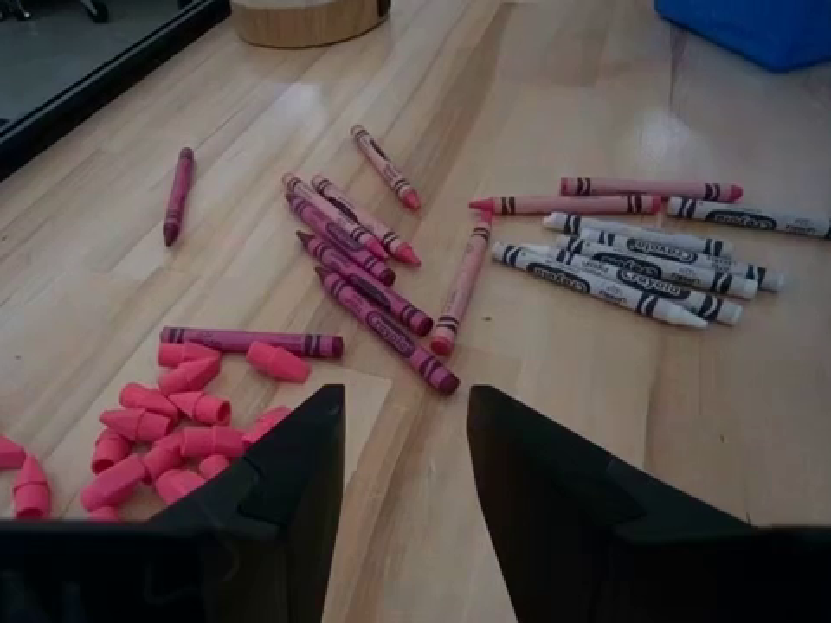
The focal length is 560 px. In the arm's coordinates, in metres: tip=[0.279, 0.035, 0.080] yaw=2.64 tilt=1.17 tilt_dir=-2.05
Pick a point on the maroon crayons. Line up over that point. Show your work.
Maroon crayons: at (366, 276)
Where the gripper would land: (413, 589)
Error right in the picture: about -0.013 m
Error up in the picture: about 0.132 m
Picture right, in the arm's axes = (cos(yaw), sin(yaw)) = (cos(2.64), sin(2.64)) = (-0.877, 0.481)
Picture up, in the arm's axes = (-sin(yaw), cos(yaw)) = (-0.481, -0.877)
Move = error right * picture right + error up * picture up = -0.013 * (-0.877, 0.481) + 0.132 * (-0.481, -0.877) = (-0.052, -0.122) m
New position = tip + move = (0.279, 0.035) + (-0.052, -0.122) = (0.227, -0.087) m
Distance to move = sqrt((-0.052)^2 + (-0.122)^2) = 0.133 m
Lined up to begin with (within 0.02 m)? 0.133 >= 0.02, so no
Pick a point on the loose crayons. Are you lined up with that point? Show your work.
Loose crayons: at (634, 276)
Where the gripper would land: (413, 589)
Error right in the picture: about 0.103 m
Error up in the picture: about 0.122 m
Picture right, in the arm's axes = (cos(yaw), sin(yaw)) = (cos(2.64), sin(2.64)) = (-0.877, 0.481)
Picture up, in the arm's axes = (-sin(yaw), cos(yaw)) = (-0.481, -0.877)
Move = error right * picture right + error up * picture up = 0.103 * (-0.877, 0.481) + 0.122 * (-0.481, -0.877) = (-0.149, -0.057) m
New position = tip + move = (0.279, 0.035) + (-0.149, -0.057) = (0.130, -0.022) m
Distance to move = sqrt((-0.149)^2 + (-0.057)^2) = 0.160 m
Lined up (within 0.02 m)? 0.160 >= 0.02, so no
